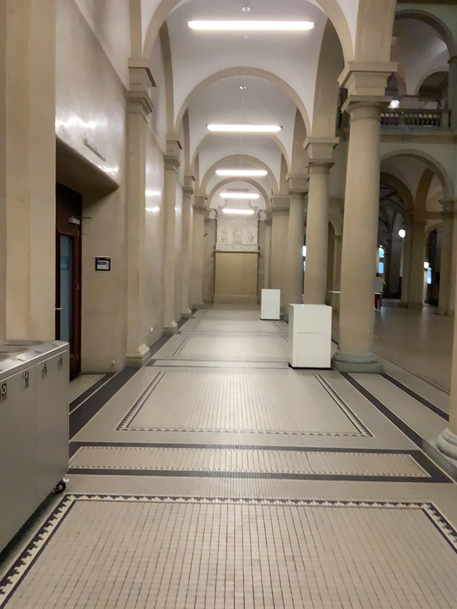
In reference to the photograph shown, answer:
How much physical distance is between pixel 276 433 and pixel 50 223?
2.70m

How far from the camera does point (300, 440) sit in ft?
14.9

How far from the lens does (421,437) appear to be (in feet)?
15.0

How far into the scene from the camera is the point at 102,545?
275 cm

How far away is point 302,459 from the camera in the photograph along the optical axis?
13.5ft

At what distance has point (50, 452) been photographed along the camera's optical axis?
10.7ft

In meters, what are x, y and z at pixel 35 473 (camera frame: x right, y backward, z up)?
(-1.11, -2.90, -0.98)

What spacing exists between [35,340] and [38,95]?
186 cm

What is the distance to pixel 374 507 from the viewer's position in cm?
328

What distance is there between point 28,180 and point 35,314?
99cm

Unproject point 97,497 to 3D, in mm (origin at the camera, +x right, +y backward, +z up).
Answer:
(-869, -3336, -1282)

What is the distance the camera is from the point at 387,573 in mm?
2543

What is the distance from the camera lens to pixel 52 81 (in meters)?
3.99

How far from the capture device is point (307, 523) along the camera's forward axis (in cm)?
304

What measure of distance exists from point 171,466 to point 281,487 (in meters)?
0.89

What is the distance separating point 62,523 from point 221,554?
98cm

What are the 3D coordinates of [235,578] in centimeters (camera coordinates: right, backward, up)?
(3, -248, -135)
